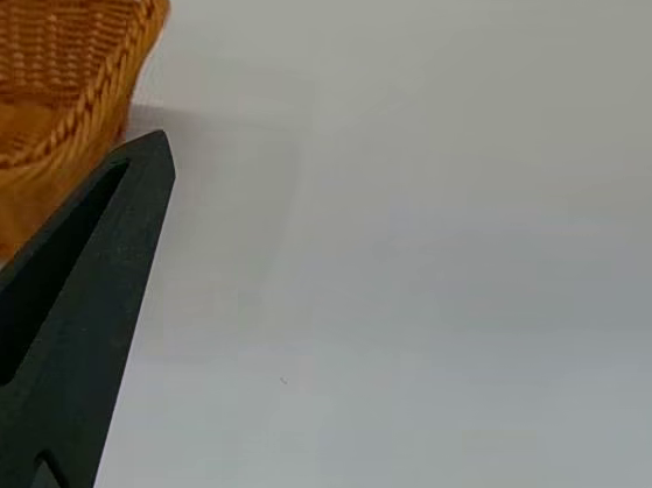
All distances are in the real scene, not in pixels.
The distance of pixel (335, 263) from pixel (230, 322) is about 0.06 m.
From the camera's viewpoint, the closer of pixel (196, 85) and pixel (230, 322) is pixel (230, 322).
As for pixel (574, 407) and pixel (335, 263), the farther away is pixel (335, 263).
